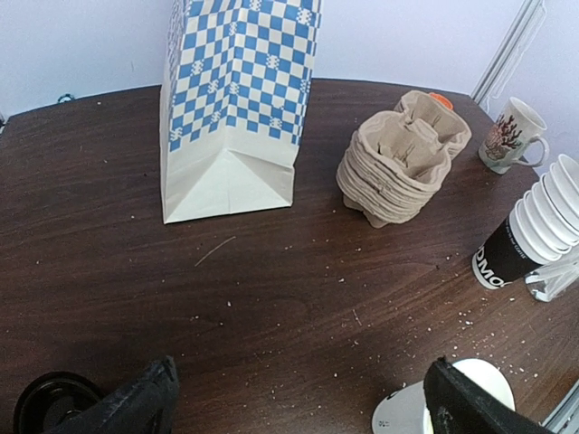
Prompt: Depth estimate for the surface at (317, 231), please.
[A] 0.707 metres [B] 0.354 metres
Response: B

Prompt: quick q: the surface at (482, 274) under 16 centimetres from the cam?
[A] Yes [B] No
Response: B

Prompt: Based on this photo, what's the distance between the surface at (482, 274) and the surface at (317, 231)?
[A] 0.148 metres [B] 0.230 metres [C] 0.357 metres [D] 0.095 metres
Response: B

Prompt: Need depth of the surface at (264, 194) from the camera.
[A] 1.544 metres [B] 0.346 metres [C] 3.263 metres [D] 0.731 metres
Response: B

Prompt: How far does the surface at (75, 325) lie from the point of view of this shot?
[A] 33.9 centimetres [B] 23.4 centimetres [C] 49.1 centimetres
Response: B

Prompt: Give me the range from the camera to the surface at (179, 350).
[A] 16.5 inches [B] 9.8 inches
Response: B

